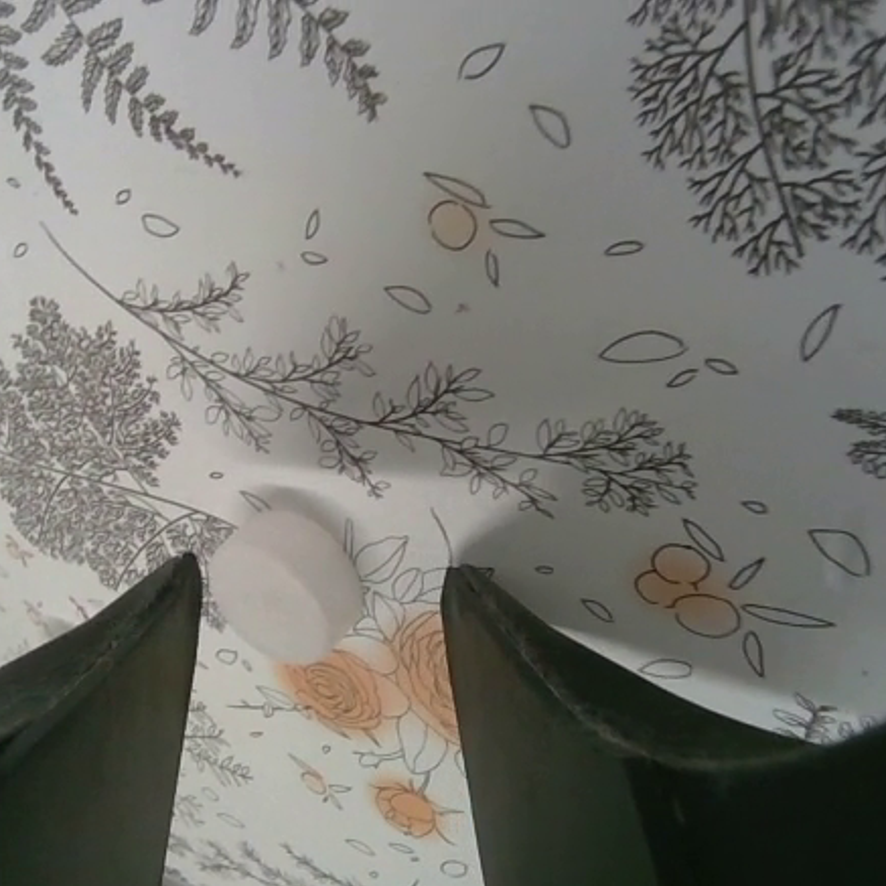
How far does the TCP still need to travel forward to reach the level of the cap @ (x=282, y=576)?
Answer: 0.008 meters
